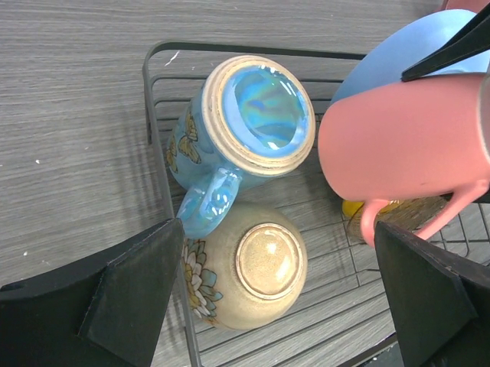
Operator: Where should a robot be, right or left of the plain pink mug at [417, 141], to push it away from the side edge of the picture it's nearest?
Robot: right
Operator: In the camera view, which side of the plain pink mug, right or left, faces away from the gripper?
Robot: right
